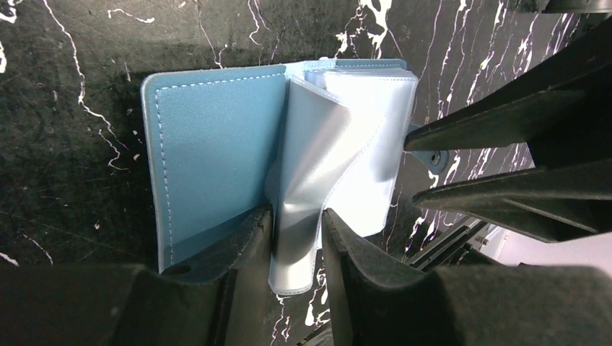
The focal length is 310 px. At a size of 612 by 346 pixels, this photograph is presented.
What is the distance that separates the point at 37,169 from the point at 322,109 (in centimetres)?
9.6

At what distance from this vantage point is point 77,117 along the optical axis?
97 mm

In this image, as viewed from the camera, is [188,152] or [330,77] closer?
[188,152]

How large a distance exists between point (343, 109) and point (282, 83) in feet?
0.091

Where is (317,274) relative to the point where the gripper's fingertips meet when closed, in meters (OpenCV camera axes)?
(0.015, 0.054, 0.077)

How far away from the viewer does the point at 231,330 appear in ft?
0.219

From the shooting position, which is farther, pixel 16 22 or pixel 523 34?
pixel 523 34

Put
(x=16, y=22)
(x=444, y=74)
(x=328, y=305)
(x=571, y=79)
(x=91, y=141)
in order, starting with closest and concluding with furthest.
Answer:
(x=16, y=22)
(x=91, y=141)
(x=571, y=79)
(x=444, y=74)
(x=328, y=305)

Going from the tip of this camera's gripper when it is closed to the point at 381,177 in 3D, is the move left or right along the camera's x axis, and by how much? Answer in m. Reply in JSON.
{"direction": "right", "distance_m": 0.045}

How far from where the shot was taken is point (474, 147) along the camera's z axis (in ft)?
0.589

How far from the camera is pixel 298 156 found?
127mm

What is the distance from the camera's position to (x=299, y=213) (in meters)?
0.134

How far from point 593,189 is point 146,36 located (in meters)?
0.170

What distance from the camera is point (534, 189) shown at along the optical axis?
129 mm

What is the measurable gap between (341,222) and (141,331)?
3.51 inches

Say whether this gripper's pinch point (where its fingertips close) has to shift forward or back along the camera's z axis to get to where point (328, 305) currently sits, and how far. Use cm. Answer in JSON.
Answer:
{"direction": "forward", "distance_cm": 10.7}

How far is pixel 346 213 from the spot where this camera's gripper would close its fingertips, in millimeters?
29

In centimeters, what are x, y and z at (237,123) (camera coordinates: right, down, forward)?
(-2.4, -2.0, 11.8)

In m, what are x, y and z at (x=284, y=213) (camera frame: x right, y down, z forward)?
(-0.007, 0.016, 0.133)

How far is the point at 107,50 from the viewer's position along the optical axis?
9.5 centimetres

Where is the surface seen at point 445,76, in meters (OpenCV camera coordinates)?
(0.110, -0.075, 0.235)

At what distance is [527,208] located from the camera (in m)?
0.145

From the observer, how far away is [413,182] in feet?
0.886

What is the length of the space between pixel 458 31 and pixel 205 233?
22.2 cm

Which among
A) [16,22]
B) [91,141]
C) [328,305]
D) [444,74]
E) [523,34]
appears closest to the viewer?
[16,22]

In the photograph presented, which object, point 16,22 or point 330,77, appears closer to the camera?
point 16,22

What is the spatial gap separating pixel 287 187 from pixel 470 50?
0.209 metres
